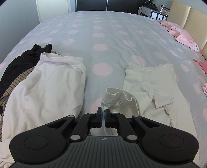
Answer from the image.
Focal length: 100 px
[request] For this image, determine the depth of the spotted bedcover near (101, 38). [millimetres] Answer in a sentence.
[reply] Looking through the camera, the spotted bedcover near (101, 38) is about 486mm away.
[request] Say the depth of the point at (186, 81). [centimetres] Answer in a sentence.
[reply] Looking through the camera, the point at (186, 81) is about 35.5cm away.
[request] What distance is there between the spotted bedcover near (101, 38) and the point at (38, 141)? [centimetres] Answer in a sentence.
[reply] In the real scene, the spotted bedcover near (101, 38) and the point at (38, 141) are separated by 53.0cm, point to point.
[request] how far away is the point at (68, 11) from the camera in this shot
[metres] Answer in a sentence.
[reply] In this image, the depth of the point at (68, 11) is roughly 1.585m.
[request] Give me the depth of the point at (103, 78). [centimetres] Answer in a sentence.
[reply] Seen from the camera, the point at (103, 78) lies at a depth of 31.9cm.
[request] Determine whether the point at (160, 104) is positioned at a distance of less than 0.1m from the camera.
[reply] No.
